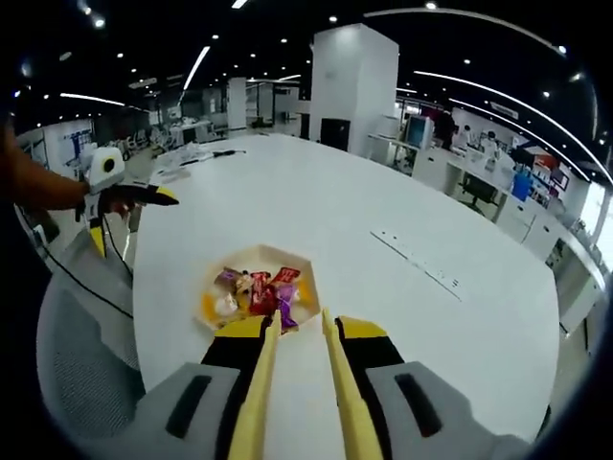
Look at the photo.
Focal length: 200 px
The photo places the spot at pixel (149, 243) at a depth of 17 inches.
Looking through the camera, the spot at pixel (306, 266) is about 14 inches away.
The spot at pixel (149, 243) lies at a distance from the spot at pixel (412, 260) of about 26 inches.
